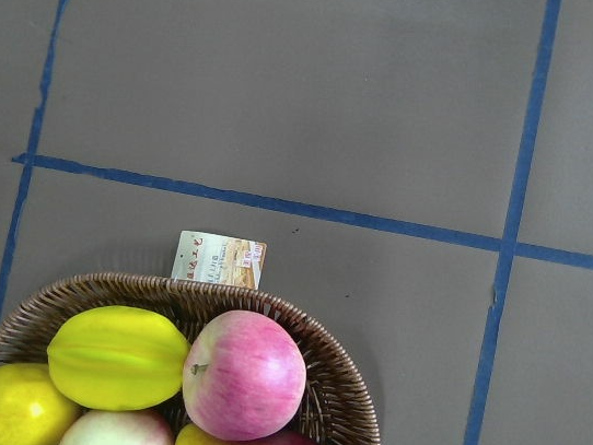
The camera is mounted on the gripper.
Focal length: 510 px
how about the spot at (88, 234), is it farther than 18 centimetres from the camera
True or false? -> true
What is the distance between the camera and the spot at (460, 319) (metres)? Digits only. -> 0.375
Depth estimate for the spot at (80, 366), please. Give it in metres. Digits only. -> 0.348
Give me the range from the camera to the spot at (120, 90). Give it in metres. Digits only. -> 0.433
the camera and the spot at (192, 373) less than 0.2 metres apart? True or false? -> false
